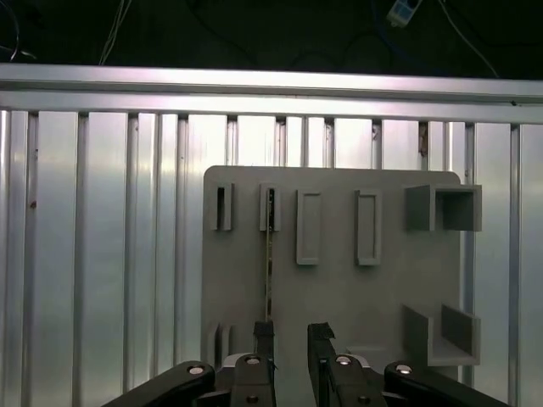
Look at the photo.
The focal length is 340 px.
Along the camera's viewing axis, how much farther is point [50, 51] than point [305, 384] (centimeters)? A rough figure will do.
82cm.

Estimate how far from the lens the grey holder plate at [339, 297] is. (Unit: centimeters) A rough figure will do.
27cm.

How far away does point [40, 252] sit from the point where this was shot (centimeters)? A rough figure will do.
27cm.

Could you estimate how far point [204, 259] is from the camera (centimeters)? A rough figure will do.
26cm.

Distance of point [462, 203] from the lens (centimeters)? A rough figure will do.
25cm.

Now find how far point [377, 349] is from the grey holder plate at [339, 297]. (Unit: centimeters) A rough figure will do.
5cm.

